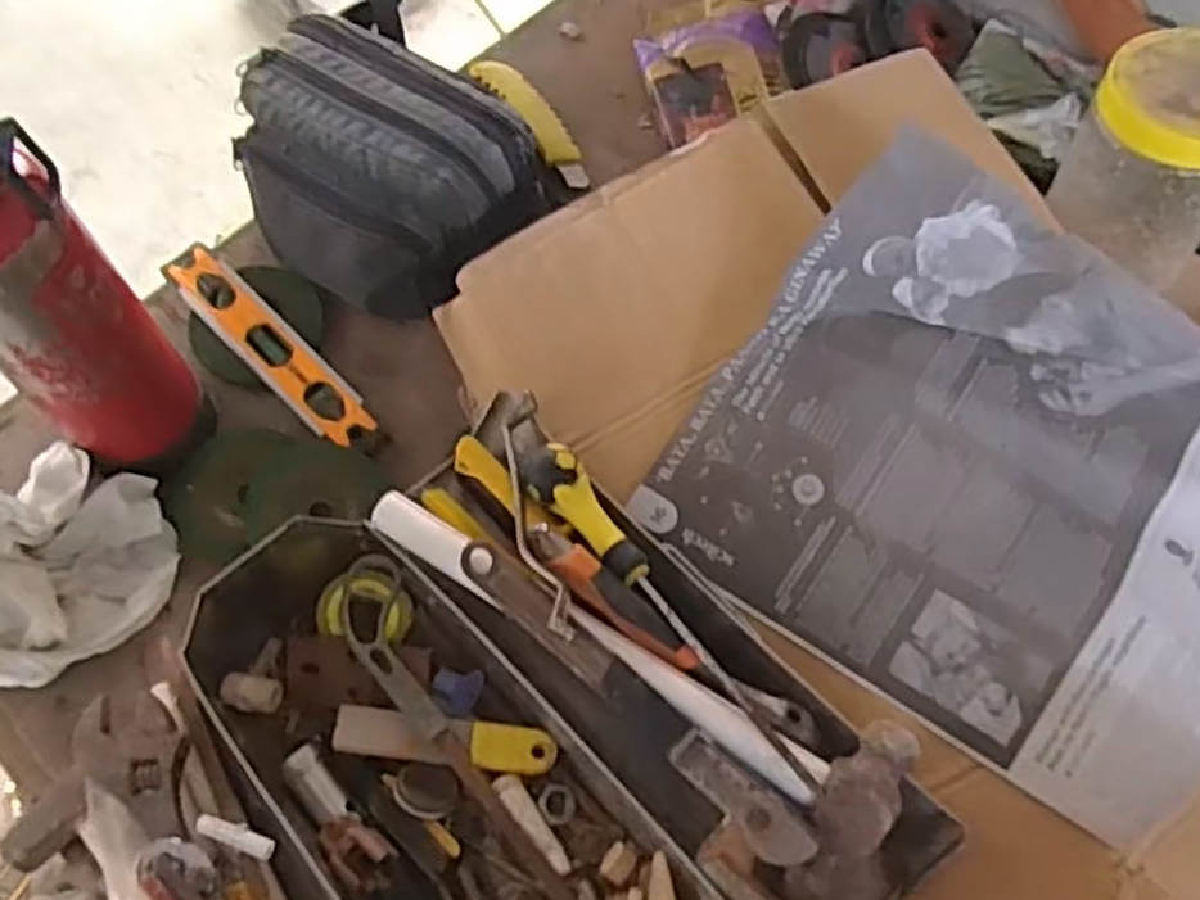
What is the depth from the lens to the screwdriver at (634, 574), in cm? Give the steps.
Edge pixels: (507, 447), (812, 775)
Physical span parallel to the image plane ≈ 24.6 cm
Apparent span = √((812 - 507)² + (775 - 447)²) = 448 px
Focal length ≈ 990 px
Depth = focal length · physical span / apparent span = 990 · 24.6 / 448 = 54.4 cm
